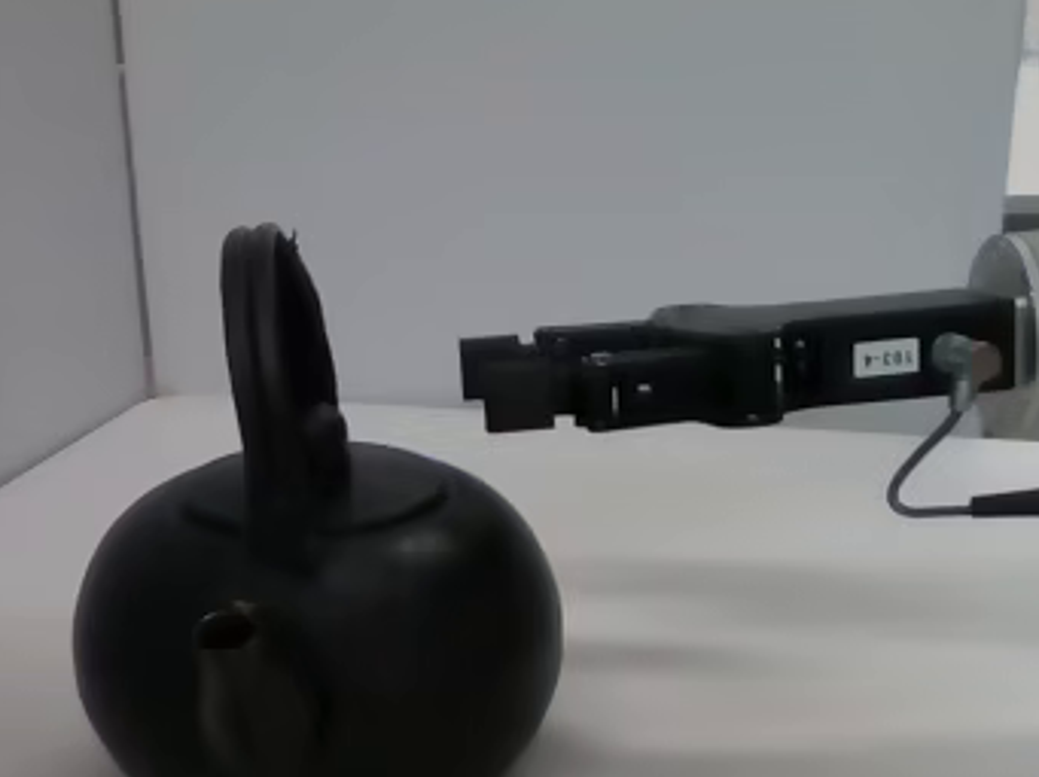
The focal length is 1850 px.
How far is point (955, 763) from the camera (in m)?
0.527
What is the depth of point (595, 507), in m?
0.741
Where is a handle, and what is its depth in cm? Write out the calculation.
Pixel: (275, 354)
Edges: (263, 223), (304, 531)
Size in pixels = sqrt((304 - 263)^2 + (531 - 223)^2) = 311 px
Real size ≈ 8.0 cm
Depth = focal length * real size / size in pixels = 1850 * 8.0 / 311 = 47.6 cm
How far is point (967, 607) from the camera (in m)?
0.635
